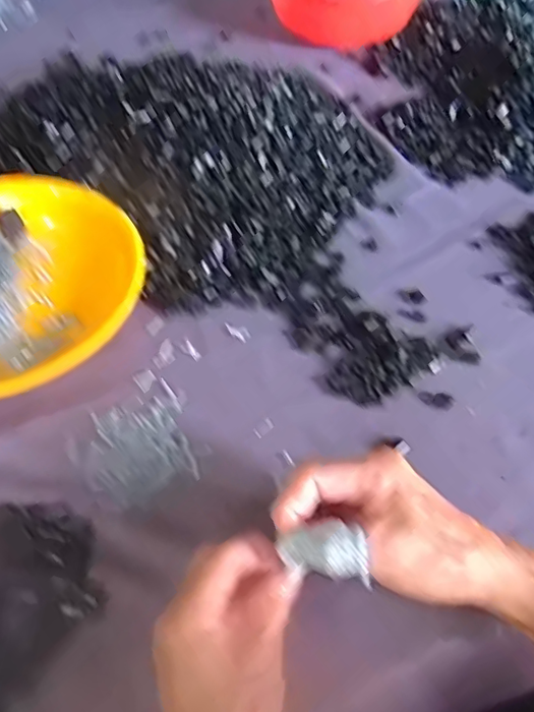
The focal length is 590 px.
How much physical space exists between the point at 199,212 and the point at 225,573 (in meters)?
0.33

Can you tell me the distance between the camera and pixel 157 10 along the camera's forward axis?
90.0 cm

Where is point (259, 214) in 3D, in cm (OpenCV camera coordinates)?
(-0.7, -13.3, 54.7)

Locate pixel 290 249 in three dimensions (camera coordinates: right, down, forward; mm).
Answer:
(22, -99, 543)

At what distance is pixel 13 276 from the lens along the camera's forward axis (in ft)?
1.68

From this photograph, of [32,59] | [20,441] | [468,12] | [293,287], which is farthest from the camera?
[468,12]

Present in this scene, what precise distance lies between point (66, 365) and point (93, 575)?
15.2 cm

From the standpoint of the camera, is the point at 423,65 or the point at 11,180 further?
the point at 423,65

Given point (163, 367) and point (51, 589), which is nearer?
point (51, 589)

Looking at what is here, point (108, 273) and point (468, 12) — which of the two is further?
point (468, 12)

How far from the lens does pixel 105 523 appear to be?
391 millimetres

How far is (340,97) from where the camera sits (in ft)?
2.34

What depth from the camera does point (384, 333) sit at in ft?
1.59

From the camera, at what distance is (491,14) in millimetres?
837

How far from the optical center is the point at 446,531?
30.9 centimetres

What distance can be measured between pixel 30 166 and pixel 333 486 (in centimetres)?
46.2

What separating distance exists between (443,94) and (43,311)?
0.55 meters

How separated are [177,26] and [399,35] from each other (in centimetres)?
32.6

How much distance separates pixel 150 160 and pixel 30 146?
0.479 ft

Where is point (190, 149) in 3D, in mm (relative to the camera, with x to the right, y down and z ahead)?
(-71, -194, 542)

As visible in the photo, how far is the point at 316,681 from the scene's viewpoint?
356 millimetres

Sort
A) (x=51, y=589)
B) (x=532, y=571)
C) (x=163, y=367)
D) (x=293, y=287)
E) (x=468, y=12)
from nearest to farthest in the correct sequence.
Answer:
(x=532, y=571) < (x=51, y=589) < (x=163, y=367) < (x=293, y=287) < (x=468, y=12)

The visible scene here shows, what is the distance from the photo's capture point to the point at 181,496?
405 mm
